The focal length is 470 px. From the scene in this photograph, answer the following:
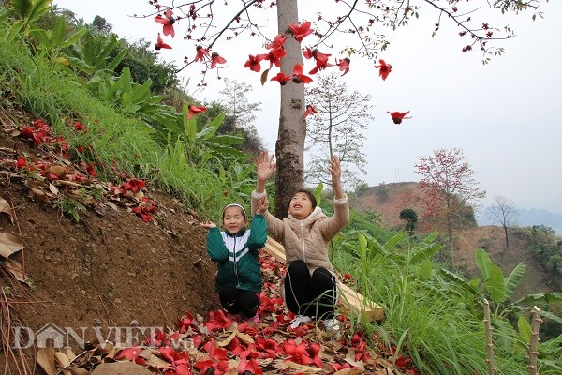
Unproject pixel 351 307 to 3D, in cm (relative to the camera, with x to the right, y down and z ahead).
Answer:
(44, 74, 289)

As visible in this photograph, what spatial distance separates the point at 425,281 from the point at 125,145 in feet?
9.42

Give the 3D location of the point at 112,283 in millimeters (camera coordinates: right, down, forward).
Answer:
(-848, 484, 2359)

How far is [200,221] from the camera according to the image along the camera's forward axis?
12.3 feet

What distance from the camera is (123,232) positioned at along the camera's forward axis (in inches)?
105

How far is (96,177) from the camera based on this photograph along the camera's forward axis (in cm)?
321

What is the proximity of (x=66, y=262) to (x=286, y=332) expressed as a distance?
1311mm

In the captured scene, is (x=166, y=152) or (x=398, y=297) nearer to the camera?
(x=398, y=297)

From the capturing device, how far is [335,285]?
2900 mm

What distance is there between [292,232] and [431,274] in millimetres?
2090

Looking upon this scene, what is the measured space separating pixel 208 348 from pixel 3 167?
1.38m

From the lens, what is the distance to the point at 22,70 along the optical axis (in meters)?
3.64

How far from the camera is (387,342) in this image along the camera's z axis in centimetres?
261

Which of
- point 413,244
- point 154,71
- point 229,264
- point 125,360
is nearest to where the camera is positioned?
point 125,360

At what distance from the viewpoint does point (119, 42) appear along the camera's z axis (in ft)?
28.6

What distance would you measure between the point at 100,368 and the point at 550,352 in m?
3.88

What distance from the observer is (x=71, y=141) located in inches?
130

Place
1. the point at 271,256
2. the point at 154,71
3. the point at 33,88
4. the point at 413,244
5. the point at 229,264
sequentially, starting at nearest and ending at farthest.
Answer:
the point at 229,264
the point at 33,88
the point at 271,256
the point at 413,244
the point at 154,71

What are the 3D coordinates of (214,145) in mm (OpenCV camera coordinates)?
(-819, -517, 5805)

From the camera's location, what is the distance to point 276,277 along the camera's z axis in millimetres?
3979

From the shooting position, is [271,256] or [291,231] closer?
[291,231]

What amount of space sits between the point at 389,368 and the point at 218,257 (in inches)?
45.6

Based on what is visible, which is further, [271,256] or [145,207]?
[271,256]
